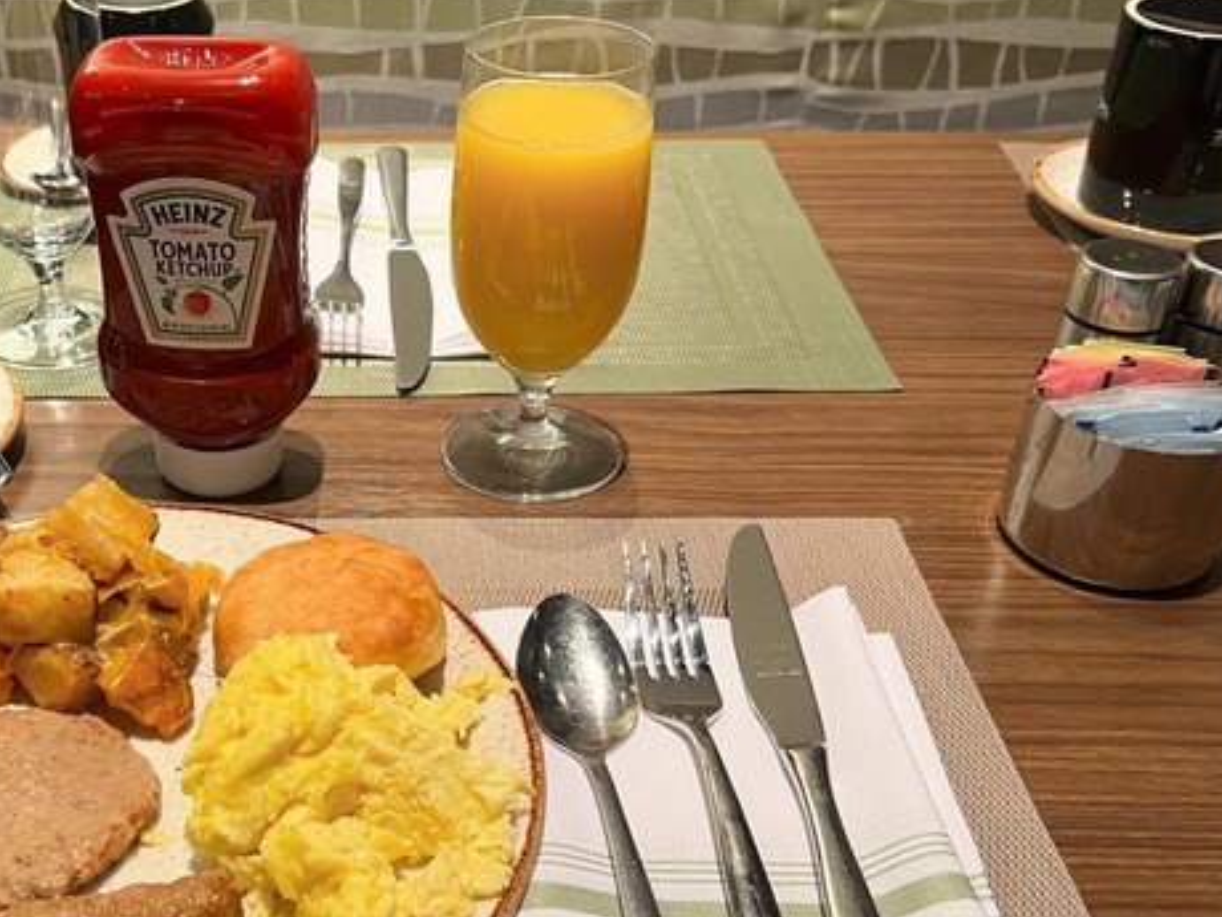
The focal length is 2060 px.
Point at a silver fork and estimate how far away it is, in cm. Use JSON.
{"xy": [734, 846], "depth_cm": 61.2}
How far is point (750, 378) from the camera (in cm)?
87.0
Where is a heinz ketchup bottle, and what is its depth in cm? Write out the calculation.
Position in the image: (203, 245)
Edge pixels: (187, 38), (224, 495)
Span in the image = √((224 − 187)² + (495 − 38)²) = 458 px
Real span ≈ 16.5 cm
Depth = focal length × real span ÷ span in the image = 2060 × 16.5 ÷ 458 = 74.2 cm
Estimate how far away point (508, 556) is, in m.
0.757
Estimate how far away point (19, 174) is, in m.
0.897
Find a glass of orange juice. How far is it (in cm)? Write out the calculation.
Position in the image: (548, 235)
Edge pixels: (527, 501), (564, 17)
Span in the image = √((564 − 527)² + (501 − 17)²) = 485 px
Real span ≈ 18.5 cm
Depth = focal length × real span ÷ span in the image = 2060 × 18.5 ÷ 485 = 78.6 cm
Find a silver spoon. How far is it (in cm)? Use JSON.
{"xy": [596, 729], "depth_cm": 65.5}
